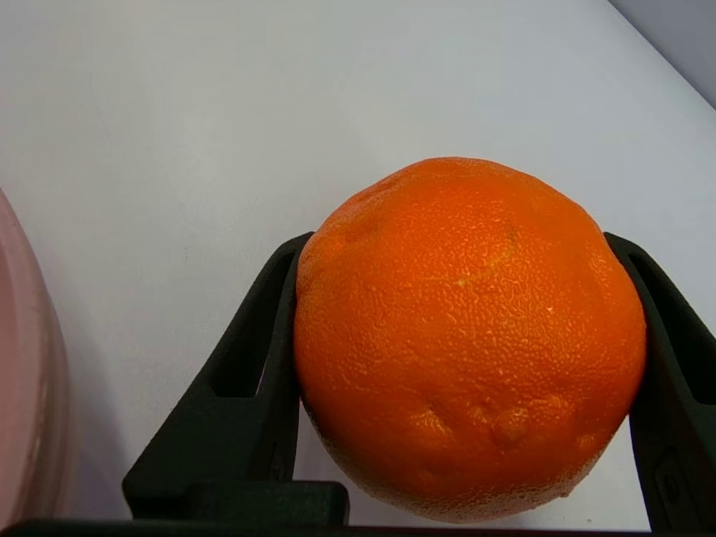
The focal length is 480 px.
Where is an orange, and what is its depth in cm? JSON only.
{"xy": [470, 319], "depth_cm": 7.5}
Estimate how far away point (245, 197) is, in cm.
17.5
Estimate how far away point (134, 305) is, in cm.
14.4
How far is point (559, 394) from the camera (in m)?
0.076
